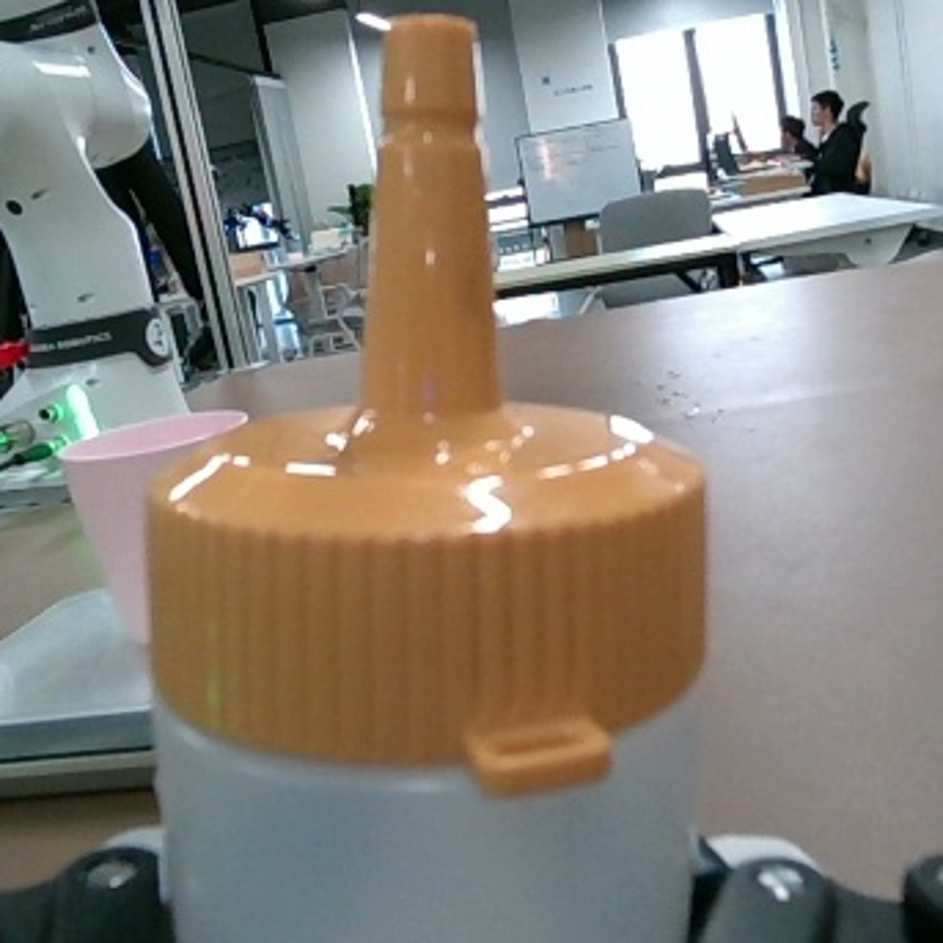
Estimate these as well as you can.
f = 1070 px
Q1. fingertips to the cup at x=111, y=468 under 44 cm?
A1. yes

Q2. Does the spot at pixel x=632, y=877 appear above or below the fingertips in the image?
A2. Below.

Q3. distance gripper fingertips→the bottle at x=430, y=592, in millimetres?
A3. About 97 mm.

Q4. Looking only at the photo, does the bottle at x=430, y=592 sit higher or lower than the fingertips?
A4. Higher.

